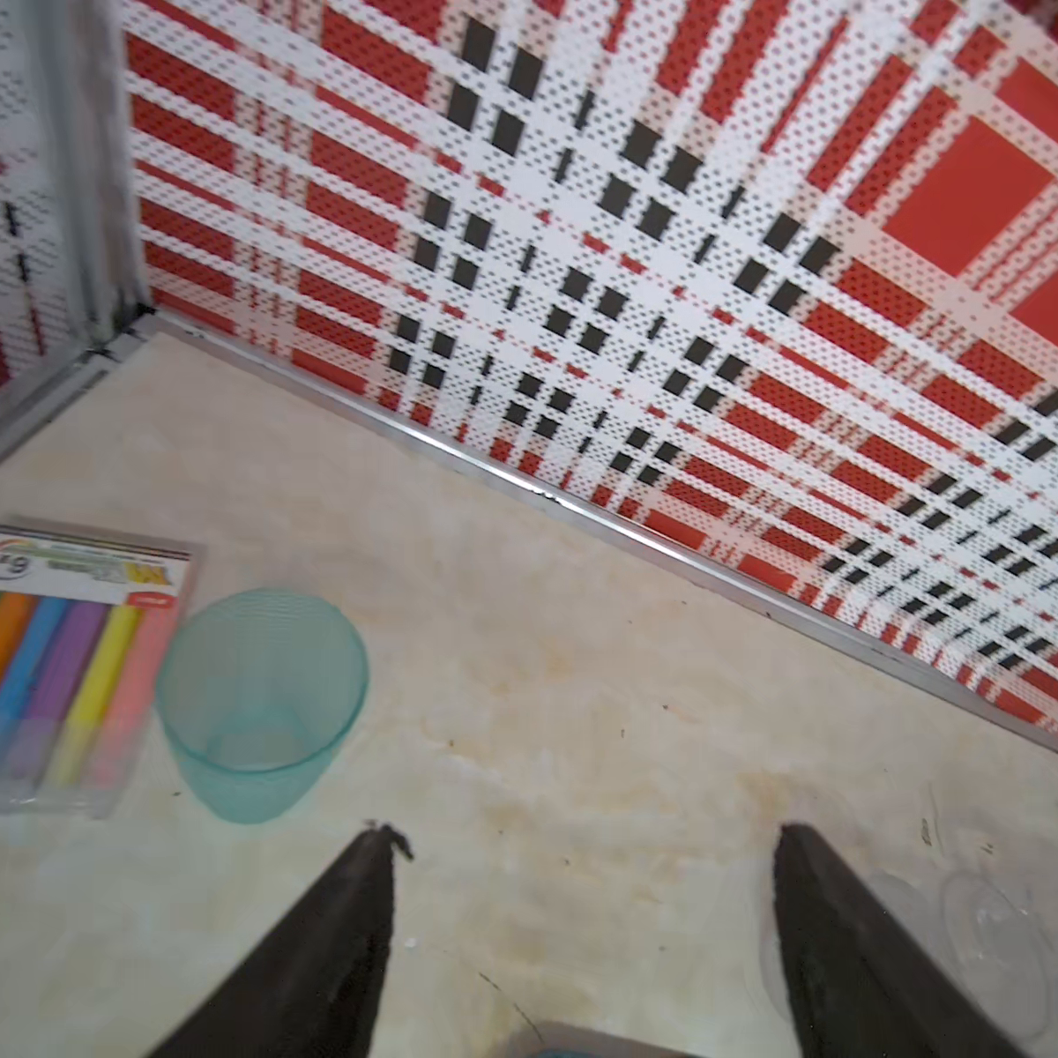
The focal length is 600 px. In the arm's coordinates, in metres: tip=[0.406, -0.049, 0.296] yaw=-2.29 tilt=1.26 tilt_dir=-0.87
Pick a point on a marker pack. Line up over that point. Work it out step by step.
Marker pack: at (31, 670)
Spot straight below the gripper: (325, 1031)
Error right in the picture: about -0.181 m
Error up in the picture: about 0.126 m
Picture right, in the arm's axes = (cos(yaw), sin(yaw)) = (cos(-2.29), sin(-2.29)) = (-0.659, -0.752)
Picture up, in the arm's axes = (-sin(yaw), cos(yaw)) = (0.752, -0.659)
Move = error right * picture right + error up * picture up = -0.181 * (-0.659, -0.752) + 0.126 * (0.752, -0.659) = (0.214, 0.053) m
New position = tip + move = (0.406, -0.049) + (0.214, 0.053) = (0.620, 0.004) m
Distance to move = sqrt(0.214^2 + 0.053^2) = 0.220 m
Lined up before the move (within 0.02 m)? 0.220 >= 0.02, so no
